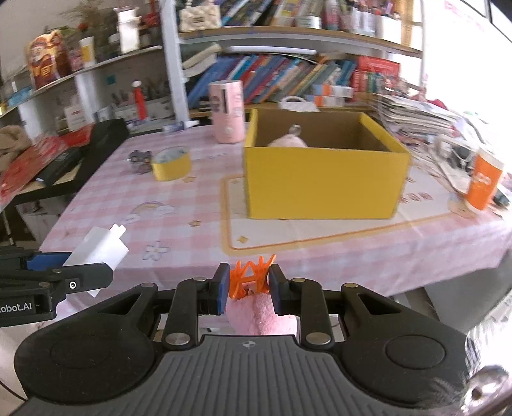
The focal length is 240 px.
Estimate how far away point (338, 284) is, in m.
0.338
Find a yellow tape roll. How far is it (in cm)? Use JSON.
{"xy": [171, 165], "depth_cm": 46.0}
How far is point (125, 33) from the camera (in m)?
0.497
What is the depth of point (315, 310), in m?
0.070
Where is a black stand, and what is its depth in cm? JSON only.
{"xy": [80, 160], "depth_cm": 58.8}
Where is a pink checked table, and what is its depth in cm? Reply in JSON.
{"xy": [179, 205], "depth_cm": 40.8}
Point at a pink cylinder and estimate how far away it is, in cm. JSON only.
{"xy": [227, 110], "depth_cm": 55.3}
